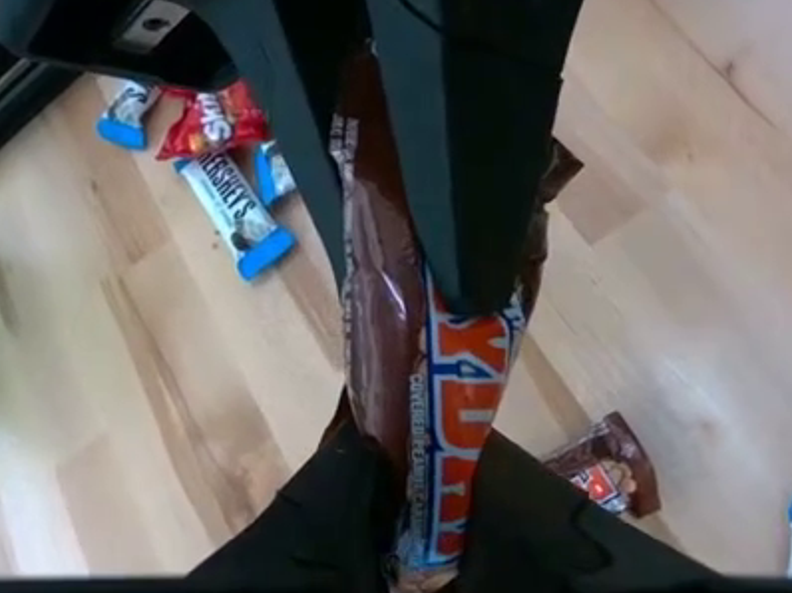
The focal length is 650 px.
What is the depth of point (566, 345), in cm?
28.2
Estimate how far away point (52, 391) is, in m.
0.38
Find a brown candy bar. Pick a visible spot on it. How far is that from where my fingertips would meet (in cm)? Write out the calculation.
Where the fingertips would meet: at (415, 443), depth ~ 11.0 cm
Brown candy bar: at (603, 462), depth ~ 25.1 cm
Forward = object depth - fingertip depth = 25.1 - 11.0 = 14.1 cm
Right of the fingertips ~ 8.7 cm
Down from the fingertips ~ 3.2 cm
Total distance = sqrt(forward**2 + right**2 + down**2) = sqrt(14.1**2 + 8.7**2 + 3.2**2) = 16.9 cm
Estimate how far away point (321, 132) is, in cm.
9.7
